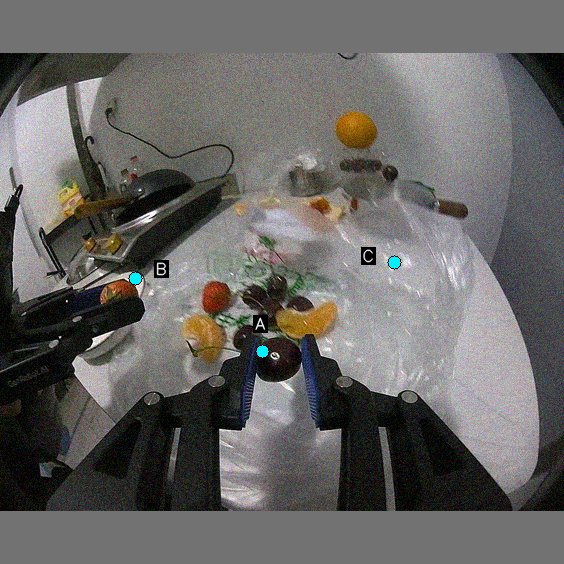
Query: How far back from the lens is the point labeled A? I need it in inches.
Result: 4.5
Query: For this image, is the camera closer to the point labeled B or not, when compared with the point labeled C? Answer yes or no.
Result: No
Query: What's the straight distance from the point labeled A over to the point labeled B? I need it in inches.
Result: 12.6
